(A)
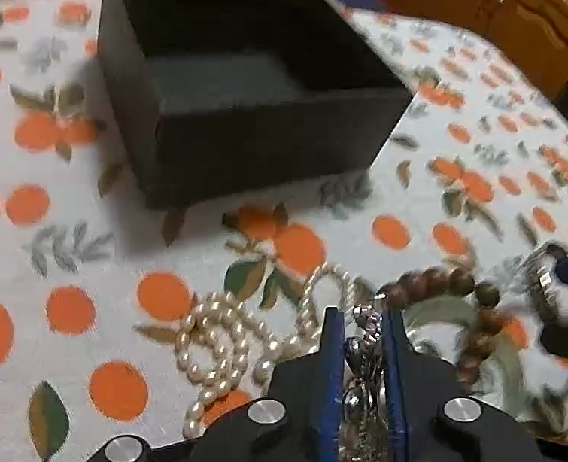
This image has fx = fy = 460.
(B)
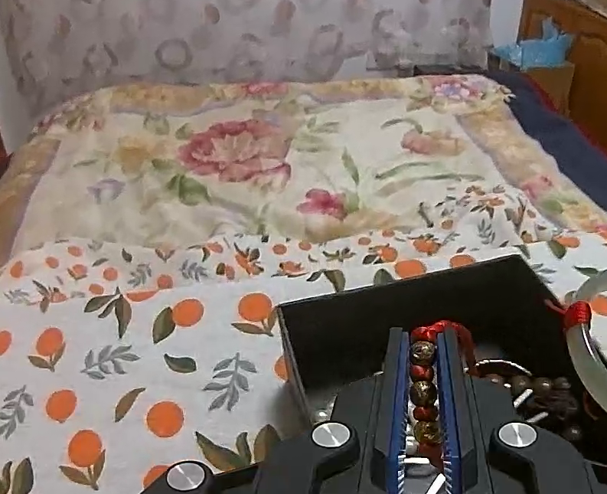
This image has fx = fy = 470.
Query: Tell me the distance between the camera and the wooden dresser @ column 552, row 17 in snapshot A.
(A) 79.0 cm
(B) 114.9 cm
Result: (B) 114.9 cm
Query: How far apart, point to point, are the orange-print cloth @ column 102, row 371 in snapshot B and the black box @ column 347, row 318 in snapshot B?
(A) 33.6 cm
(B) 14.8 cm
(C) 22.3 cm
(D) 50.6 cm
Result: (B) 14.8 cm
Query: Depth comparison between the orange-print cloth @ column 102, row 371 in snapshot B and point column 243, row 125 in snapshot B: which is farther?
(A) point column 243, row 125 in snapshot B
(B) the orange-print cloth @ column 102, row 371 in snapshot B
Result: (A) point column 243, row 125 in snapshot B
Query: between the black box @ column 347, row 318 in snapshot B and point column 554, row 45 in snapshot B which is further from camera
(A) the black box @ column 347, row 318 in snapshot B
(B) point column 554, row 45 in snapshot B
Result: (B) point column 554, row 45 in snapshot B
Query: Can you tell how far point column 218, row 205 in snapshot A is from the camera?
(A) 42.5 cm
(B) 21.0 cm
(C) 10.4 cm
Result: (B) 21.0 cm
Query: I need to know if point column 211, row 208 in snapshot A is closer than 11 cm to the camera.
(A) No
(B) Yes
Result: (A) No
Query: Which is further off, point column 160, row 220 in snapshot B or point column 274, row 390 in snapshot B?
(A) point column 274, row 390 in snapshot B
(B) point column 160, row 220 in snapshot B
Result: (B) point column 160, row 220 in snapshot B
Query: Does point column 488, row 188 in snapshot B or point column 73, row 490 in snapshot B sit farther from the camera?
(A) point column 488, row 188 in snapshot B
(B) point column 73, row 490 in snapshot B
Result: (A) point column 488, row 188 in snapshot B
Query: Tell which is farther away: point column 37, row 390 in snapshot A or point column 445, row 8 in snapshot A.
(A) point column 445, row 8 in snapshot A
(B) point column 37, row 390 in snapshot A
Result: (A) point column 445, row 8 in snapshot A
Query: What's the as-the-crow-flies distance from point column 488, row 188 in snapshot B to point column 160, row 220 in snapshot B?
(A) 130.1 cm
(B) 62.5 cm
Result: (B) 62.5 cm
